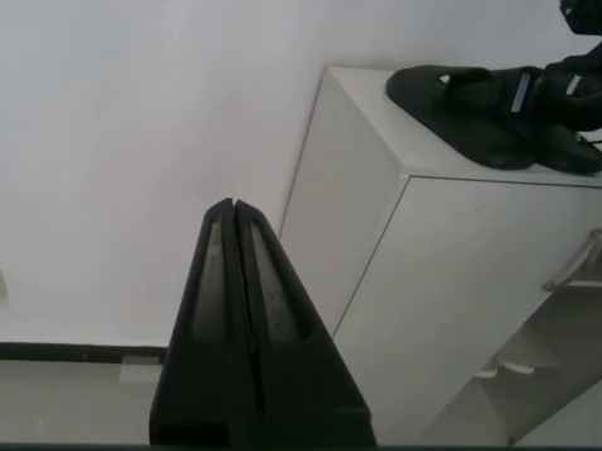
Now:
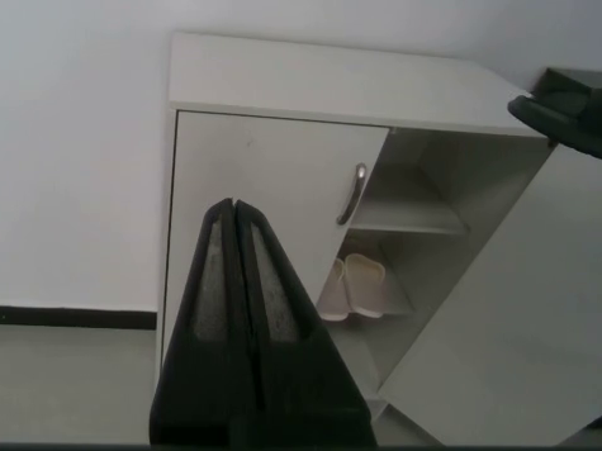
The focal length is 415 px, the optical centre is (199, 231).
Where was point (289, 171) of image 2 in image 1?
[511, 237]
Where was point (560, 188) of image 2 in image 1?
out of view
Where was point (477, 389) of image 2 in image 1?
out of view
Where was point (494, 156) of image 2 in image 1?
out of view
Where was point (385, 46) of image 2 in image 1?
hidden
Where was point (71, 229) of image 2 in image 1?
[172, 268]
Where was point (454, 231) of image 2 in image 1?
out of view
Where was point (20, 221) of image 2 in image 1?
[119, 260]
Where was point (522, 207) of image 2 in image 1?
out of view
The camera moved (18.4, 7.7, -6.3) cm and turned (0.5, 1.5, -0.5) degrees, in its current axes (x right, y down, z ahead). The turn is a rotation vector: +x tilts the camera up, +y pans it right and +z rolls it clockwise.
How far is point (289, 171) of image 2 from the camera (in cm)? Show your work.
Same point in image 1: (511, 237)
Lens distortion: small
With the camera's turn undone = (511, 237) rotated by (-0.5, -1.5, 0.5) degrees = (494, 243)
Disparity in x = 494 - 289 = 205 px
Pixels from centre = 494 - 199 = 295 px
Depth = (focal length * move right - pixels from centre * move ahead) / disparity = (415 * 18.4 - 295 * (-6.3)) / 205 = (7636 - (-1858.5)) / 205 = 9494.5 / 205 = 46.3 cm
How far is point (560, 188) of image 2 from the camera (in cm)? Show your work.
Same point in image 1: out of view, so can't triangulate
Estimated depth: about 48.3 cm
